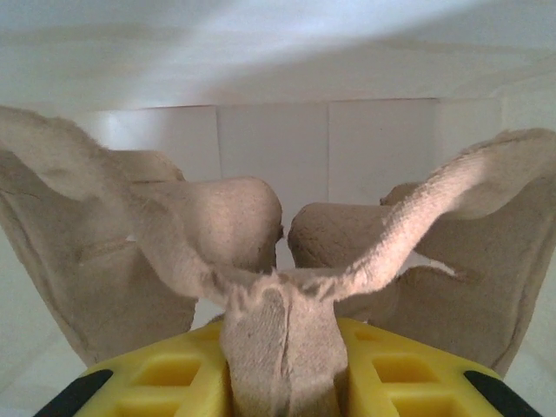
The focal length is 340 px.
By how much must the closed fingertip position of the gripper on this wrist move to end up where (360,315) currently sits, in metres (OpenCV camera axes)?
(0.026, 0.002, 0.025)

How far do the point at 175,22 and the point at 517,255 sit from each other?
0.714ft

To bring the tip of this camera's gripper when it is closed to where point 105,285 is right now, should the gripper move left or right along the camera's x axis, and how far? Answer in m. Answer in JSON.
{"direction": "left", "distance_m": 0.055}

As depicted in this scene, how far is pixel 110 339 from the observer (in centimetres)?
10.5

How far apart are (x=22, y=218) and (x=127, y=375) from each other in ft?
0.166

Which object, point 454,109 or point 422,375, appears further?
point 454,109

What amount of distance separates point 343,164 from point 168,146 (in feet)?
0.376

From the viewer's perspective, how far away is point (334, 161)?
0.221 meters

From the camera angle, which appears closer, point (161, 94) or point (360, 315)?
point (360, 315)

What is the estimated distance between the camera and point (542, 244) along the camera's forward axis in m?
0.099

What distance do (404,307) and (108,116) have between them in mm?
209

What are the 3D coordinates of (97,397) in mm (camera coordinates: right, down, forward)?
(-30, 31, 55)

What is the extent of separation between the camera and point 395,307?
0.419 ft

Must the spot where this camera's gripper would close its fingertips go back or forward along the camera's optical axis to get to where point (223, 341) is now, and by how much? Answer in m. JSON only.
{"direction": "back", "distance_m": 0.029}

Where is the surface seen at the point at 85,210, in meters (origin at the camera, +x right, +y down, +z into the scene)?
(-0.054, 0.000, 0.093)

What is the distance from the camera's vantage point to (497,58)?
20.7cm

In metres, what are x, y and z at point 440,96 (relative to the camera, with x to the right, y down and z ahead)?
(0.099, -0.070, 0.212)

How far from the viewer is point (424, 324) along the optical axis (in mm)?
122

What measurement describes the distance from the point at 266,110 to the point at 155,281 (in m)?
0.141

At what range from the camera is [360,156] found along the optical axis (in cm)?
22.0

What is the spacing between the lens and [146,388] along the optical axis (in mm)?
58

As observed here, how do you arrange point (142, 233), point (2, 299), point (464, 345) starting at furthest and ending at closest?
point (2, 299), point (464, 345), point (142, 233)

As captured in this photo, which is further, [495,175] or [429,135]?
[429,135]

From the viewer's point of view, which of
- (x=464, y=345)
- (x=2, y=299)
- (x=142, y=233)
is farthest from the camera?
(x=2, y=299)

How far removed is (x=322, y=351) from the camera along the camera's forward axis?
0.060m

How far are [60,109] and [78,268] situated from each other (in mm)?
171

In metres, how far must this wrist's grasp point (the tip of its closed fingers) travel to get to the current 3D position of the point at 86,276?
0.061
